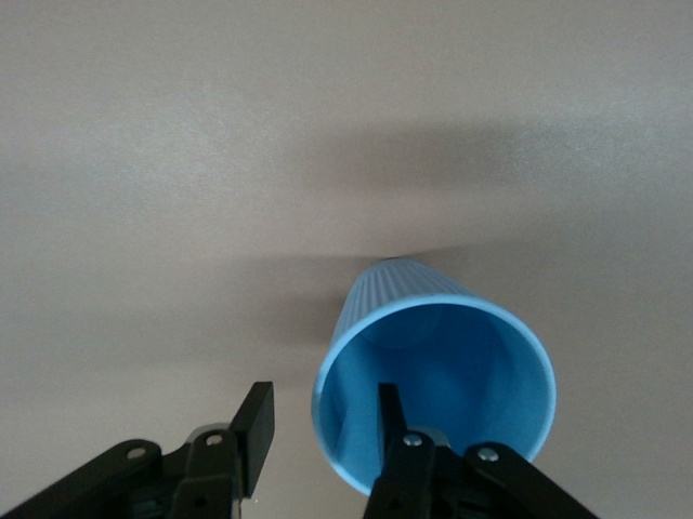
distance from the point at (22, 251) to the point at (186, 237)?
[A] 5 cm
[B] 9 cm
B
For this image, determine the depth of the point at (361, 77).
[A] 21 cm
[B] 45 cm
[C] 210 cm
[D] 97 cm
A
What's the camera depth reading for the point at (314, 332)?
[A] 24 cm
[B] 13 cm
A
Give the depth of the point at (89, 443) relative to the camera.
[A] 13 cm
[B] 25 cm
B
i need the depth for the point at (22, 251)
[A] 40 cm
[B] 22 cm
B
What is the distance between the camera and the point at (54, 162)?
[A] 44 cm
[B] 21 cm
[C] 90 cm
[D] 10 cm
B
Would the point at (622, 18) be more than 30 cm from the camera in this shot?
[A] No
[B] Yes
A
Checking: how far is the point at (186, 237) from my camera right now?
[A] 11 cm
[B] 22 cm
B
